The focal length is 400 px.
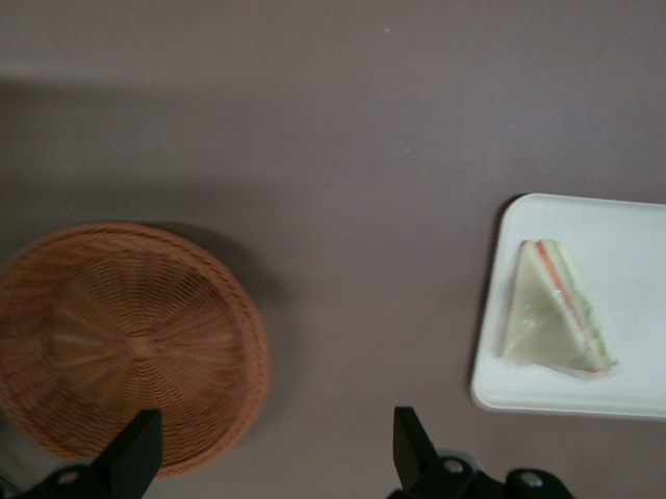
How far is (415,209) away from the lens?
17.75 inches

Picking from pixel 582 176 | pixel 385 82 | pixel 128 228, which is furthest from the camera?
pixel 582 176

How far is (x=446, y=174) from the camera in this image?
0.444m

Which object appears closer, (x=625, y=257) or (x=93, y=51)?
(x=93, y=51)

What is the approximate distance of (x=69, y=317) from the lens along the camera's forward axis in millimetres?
448

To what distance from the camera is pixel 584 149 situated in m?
0.443

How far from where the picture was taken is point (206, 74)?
16.27 inches

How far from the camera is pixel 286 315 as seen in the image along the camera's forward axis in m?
0.471

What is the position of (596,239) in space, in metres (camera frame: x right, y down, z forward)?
(0.302, -0.017, 0.464)

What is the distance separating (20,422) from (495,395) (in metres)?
0.543

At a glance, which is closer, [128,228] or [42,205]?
[128,228]

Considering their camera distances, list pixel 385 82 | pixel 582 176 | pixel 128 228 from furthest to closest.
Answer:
pixel 582 176
pixel 385 82
pixel 128 228

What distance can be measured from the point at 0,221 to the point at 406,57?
0.469m

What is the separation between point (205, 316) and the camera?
0.452 metres

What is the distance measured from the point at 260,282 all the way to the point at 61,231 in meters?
0.201

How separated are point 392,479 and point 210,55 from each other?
1.804ft

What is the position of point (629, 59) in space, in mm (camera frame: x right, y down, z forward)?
(310, -206, 425)

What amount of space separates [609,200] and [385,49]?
0.302m

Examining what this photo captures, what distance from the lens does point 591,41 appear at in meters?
0.420

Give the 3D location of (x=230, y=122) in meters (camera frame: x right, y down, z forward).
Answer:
(-0.111, -0.140, 0.424)

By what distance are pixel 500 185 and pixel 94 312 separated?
47.5cm

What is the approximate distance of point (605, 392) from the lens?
507 mm
